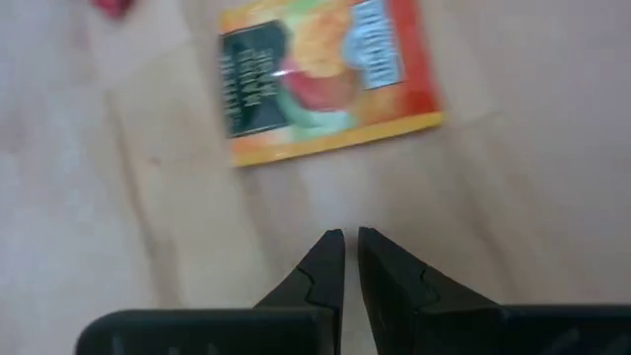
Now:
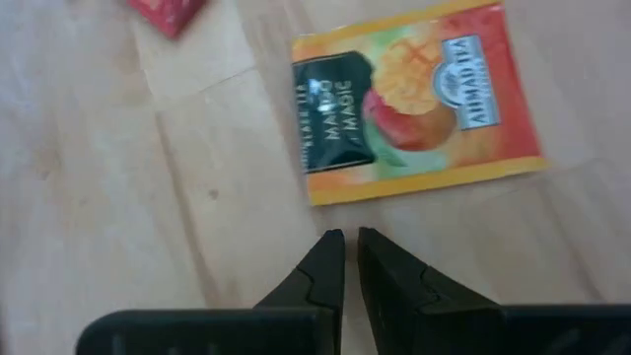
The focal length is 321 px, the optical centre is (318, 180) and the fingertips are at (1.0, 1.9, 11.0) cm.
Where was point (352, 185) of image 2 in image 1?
[271, 147]
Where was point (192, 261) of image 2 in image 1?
[139, 229]
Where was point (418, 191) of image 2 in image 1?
[330, 150]
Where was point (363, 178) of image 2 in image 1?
[281, 140]
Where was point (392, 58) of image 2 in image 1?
[309, 25]
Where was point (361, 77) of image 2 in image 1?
[280, 44]
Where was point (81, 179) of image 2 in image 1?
[43, 158]
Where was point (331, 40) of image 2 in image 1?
[255, 11]
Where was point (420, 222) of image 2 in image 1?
[332, 179]
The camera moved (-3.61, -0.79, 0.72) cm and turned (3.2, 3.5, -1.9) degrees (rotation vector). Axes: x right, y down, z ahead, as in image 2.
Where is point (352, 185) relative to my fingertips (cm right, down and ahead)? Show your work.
Match in image 1: (271, 147)
Lens distortion: small
Corrected for the turn = (271, 147) rotated by (-3.2, -3.5, 1.9) degrees = (252, 163)
Shift in x = 252 − 352 = -100 px
Pixels from centre = 252 − 318 = -66 px
Depth = (focal length × move right − pixels from centre × move ahead) / shift = (321 × (-3.61) − (-66) × 0.72) / (-100) = (-1158.81 − (-47.52)) / (-100) = -1111.29 / (-100) = 11.1 cm
Right of the camera = (x − centre x) × depth / focal length = (352 − 318) × 11.1 / 321 = 1.2 cm
Down from the camera = (y − centre y) × depth / focal length = (185 − 180) × 11.1 / 321 = 0.2 cm
Offset = (right, down, depth) − fingertips = (1.2, 0.2, 11.1) − (1.0, 1.9, 11.0) = (0.2, -1.7, 0.1) cm
Would the fingertips close on that exact spot? maybe
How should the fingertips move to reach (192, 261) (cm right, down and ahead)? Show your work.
Match in image 1: (139, 229)
Lens distortion: small
Corrected for the turn = (139, 229) rotated by (-3.2, -3.5, 1.9) degrees = (108, 243)
Shift in x = 108 − 192 = -84 px
Pixels from centre = 108 − 318 = -210 px
Depth = (focal length × move right − pixels from centre × move ahead) / shift = (321 × (-3.61) − (-210) × 0.72) / (-84) = (-1158.81 − (-151.2)) / (-84) = -1007.61 / (-84) = 12.0 cm
Right of the camera = (x − centre x) × depth / focal length = (192 − 318) × 12.0 / 321 = -4.7 cm
Down from the camera = (y − centre y) × depth / focal length = (261 − 180) × 12.0 / 321 = 3.0 cm
Offset = (right, down, depth) − fingertips = (-4.7, 3.0, 12.0) − (1.0, 1.9, 11.0) = (-5.7, 1.1, 1.0) cm
Would the fingertips close on that exact spot? no
